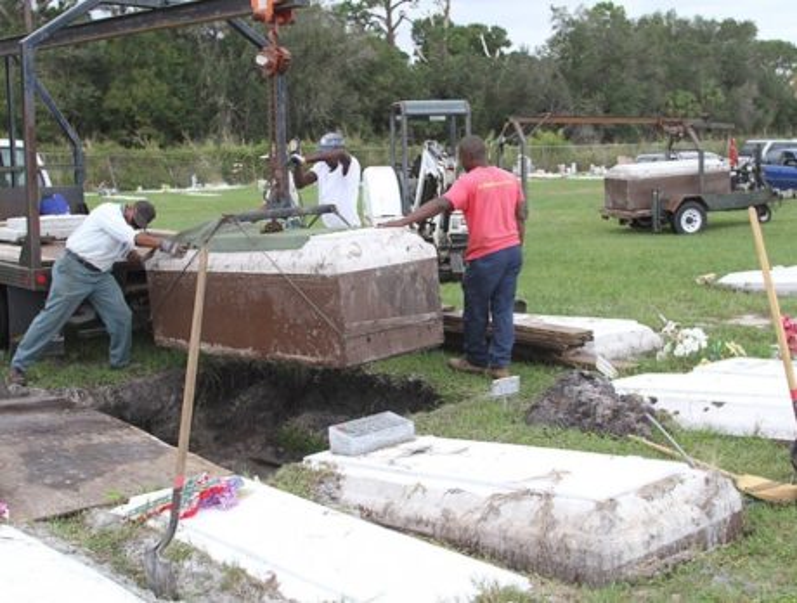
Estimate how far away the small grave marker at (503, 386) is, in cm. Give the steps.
Opposite edges: (490, 388), (520, 385)
True span across the line of sight ≈ 20.9 cm
Span in pixels = √((520 − 490)² + (388 − 385)²) = 30 px
Focal length ≈ 1090 px
Depth = focal length × true span / span in pixels = 1090 × 20.9 / 30 = 759.4 cm
